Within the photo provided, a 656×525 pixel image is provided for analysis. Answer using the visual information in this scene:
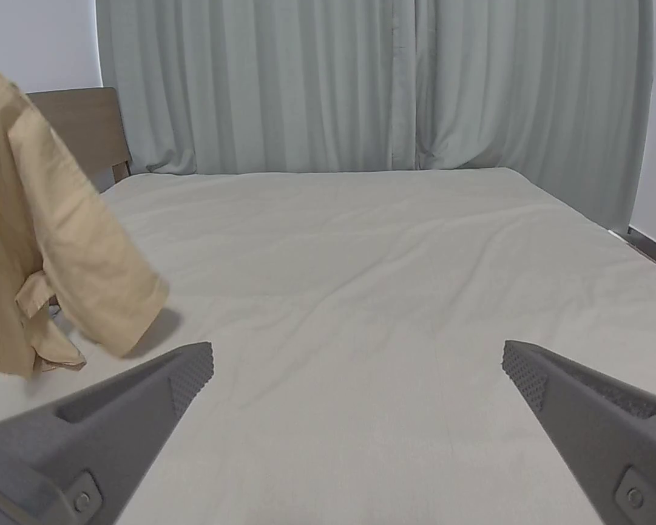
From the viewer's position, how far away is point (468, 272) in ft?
2.074

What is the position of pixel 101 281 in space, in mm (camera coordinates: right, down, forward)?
(-335, 42, 422)

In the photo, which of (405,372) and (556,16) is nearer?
(405,372)

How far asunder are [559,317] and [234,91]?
4.787ft

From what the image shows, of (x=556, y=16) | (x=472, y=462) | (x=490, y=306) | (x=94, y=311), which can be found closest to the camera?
(x=472, y=462)

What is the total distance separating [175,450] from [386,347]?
0.321 m

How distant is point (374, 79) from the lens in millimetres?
1221

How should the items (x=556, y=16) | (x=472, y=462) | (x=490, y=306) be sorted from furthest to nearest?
1. (x=556, y=16)
2. (x=490, y=306)
3. (x=472, y=462)

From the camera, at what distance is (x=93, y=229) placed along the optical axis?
0.408 m

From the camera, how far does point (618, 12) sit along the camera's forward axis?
0.792 meters

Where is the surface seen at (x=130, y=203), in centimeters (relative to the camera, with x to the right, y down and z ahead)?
(-78.6, -20.1, 113.1)

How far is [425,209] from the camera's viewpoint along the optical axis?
959mm

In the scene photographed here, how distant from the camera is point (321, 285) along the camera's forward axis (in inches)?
25.19

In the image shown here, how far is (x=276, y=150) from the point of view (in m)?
1.439

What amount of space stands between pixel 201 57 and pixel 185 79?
0.130 metres

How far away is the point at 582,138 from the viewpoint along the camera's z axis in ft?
3.827

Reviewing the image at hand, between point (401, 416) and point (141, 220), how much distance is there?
981 mm

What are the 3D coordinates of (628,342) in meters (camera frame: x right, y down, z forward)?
(0.481, 0.162, 0.389)

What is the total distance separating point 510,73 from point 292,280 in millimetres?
1282

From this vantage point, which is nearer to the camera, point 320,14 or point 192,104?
point 320,14

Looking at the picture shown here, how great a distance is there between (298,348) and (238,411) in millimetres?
132

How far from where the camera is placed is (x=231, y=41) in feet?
3.779
